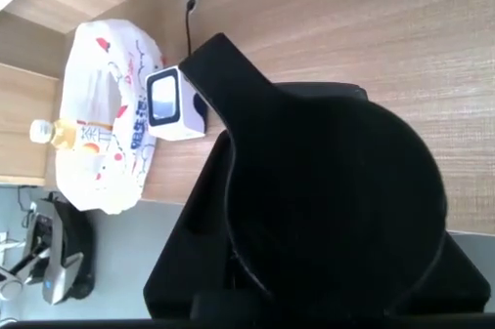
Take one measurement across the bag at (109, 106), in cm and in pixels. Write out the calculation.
Real size: about 35.3 cm
Opposite edges: (99, 208), (118, 20)
Size in the image = sqrt((118 - 99)^2 + (208 - 20)^2) = 189 px
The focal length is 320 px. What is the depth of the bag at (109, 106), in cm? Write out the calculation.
Depth = focal length * real size / size in the image = 320 * 35.3 / 189 = 59.8 cm
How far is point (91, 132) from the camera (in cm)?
59.6
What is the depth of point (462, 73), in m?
0.340
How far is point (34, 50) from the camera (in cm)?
89.0
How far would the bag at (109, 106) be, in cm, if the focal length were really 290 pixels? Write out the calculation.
Depth = focal length * real size / size in the image = 290 * 35.3 / 189 = 54.2 cm
